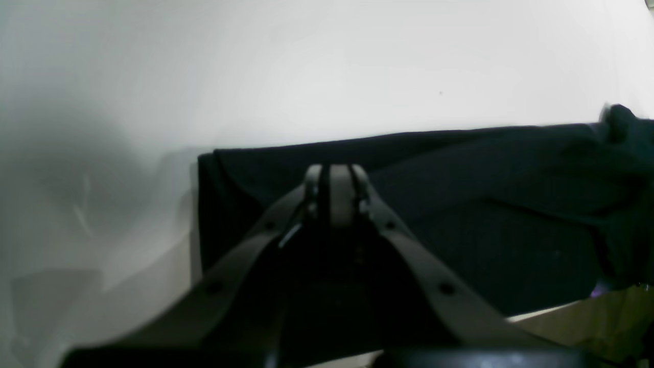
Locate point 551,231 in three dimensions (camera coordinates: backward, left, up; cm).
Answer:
(-27.7, -22.0, -4.5)

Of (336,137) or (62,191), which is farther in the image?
(336,137)

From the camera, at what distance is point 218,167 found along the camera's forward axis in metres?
0.20

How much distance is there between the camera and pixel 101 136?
6.92 inches

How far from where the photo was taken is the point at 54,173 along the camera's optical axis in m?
0.17

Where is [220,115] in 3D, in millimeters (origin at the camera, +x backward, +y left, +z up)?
(-201, 81, 52)

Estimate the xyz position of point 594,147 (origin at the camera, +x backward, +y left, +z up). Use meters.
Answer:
(-0.312, -0.299, 0.045)

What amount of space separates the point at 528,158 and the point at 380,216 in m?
0.27

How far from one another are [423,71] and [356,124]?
87 mm

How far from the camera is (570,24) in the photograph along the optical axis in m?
0.33

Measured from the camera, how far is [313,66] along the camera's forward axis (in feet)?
0.74

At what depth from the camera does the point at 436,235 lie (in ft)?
0.77

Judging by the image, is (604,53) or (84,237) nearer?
(84,237)

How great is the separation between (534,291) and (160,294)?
319mm

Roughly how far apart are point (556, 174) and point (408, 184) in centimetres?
19.9

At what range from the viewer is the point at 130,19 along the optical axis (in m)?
0.18

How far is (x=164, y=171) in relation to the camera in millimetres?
189

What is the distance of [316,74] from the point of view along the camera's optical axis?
0.23 meters

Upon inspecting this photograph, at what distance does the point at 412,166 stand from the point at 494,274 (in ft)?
0.42

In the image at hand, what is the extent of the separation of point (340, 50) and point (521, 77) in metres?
0.21
